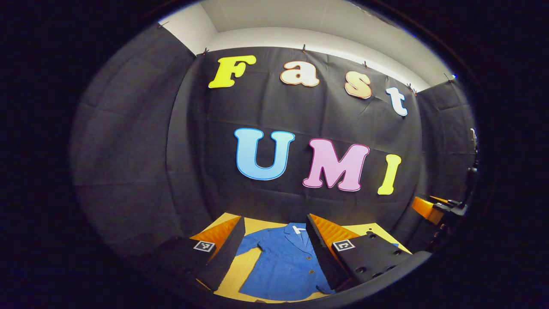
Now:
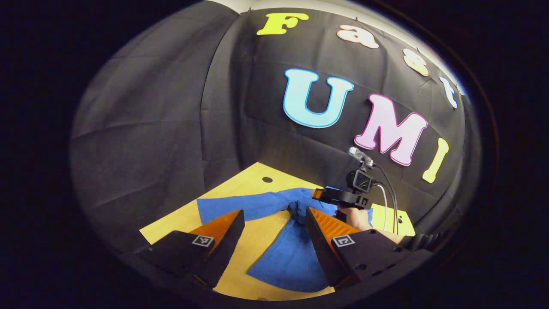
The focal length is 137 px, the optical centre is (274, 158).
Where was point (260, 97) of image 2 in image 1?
[216, 157]
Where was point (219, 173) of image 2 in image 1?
[193, 225]
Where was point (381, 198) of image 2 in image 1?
[343, 220]
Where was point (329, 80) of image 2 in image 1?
[273, 134]
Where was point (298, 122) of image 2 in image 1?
[252, 177]
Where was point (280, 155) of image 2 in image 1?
[242, 205]
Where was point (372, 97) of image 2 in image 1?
[312, 142]
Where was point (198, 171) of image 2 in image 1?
[175, 224]
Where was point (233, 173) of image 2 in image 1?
[207, 224]
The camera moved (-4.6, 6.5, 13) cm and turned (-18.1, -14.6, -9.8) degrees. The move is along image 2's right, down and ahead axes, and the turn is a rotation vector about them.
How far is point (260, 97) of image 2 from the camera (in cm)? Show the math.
In image 1: (216, 157)
Lens distortion: too large to triangulate
Estimated depth ≈ 64.8 cm
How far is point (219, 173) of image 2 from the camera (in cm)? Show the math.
In image 1: (193, 225)
Lens distortion: too large to triangulate
Estimated depth ≈ 88.5 cm
